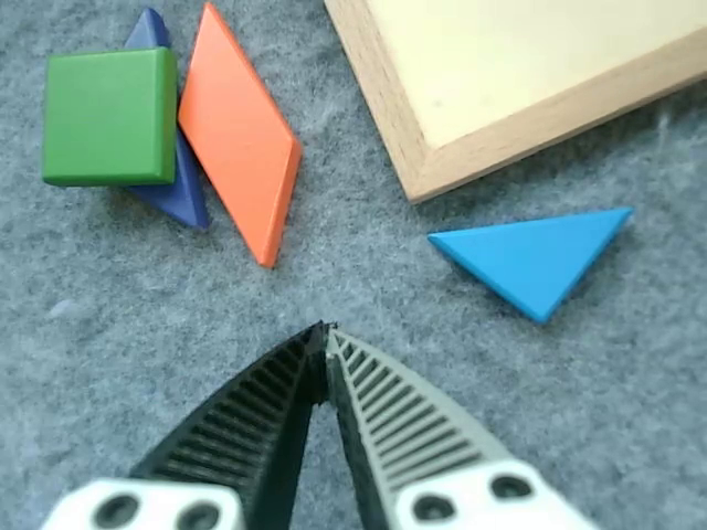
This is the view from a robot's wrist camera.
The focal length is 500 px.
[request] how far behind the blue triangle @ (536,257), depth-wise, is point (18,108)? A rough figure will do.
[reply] about 4 cm
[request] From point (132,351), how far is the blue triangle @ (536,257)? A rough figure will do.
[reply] about 11 cm
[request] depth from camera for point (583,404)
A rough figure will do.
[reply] about 12 cm
